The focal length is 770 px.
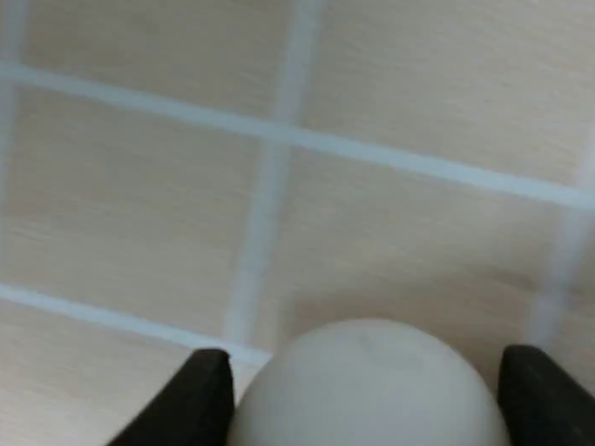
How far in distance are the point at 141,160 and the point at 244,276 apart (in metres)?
0.025

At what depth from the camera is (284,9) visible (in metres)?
0.111

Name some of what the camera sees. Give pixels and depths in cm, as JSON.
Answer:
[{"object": "sixth ball", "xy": [368, 412], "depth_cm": 9.3}]

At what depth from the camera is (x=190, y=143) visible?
121 millimetres

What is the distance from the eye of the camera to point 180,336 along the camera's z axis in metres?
0.130

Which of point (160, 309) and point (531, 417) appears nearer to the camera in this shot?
point (531, 417)

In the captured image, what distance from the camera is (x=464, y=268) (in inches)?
4.55

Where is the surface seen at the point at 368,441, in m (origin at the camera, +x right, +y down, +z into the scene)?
(0.008, 0.026, 0.090)

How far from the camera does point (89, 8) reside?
119mm

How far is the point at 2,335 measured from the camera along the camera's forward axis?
0.139 meters

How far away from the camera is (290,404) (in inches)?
3.82

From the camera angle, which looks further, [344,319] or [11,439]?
[11,439]

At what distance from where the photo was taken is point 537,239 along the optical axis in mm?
112

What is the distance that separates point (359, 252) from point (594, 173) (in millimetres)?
37

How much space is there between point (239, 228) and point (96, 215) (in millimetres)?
25

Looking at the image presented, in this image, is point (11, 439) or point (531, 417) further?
point (11, 439)

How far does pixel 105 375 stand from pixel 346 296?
4.6 centimetres

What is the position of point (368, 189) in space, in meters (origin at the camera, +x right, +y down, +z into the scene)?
(0.011, -0.005, 0.116)
